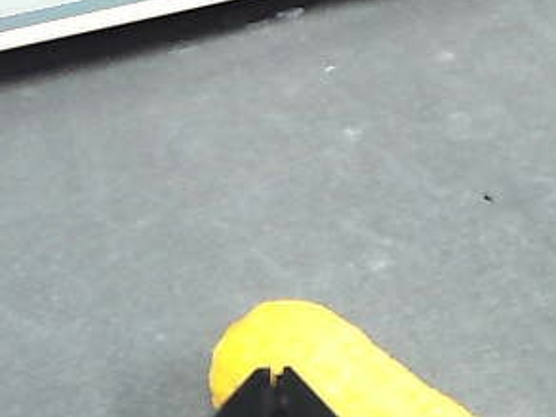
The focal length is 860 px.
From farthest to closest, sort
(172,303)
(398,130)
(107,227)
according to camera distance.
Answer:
(398,130), (107,227), (172,303)

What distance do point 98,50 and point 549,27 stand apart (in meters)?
0.22

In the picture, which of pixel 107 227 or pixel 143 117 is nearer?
pixel 107 227

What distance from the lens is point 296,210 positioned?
325mm

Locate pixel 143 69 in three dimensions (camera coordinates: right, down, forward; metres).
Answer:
(-0.064, -0.066, 0.412)

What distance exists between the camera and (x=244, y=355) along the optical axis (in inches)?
8.55

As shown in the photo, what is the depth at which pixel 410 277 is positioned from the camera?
293 mm

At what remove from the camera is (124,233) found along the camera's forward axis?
0.32m

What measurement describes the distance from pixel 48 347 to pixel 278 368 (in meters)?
0.10

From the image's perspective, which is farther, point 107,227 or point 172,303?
point 107,227

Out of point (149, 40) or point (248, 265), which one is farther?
point (149, 40)

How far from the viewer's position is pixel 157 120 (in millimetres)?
377

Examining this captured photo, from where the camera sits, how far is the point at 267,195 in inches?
13.11

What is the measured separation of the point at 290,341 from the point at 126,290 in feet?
0.33

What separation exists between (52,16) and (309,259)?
0.557 ft

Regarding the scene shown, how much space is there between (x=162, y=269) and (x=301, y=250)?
0.05m

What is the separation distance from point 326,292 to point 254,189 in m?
0.06

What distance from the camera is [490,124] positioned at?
359 millimetres

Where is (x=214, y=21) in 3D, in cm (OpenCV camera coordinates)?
(-3.3, -9.6, 44.5)

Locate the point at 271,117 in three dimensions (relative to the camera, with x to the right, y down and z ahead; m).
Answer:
(-0.003, -0.040, 0.374)

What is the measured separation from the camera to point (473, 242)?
304mm

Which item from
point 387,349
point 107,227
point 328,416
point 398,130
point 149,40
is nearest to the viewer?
point 328,416

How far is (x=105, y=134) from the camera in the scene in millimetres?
372
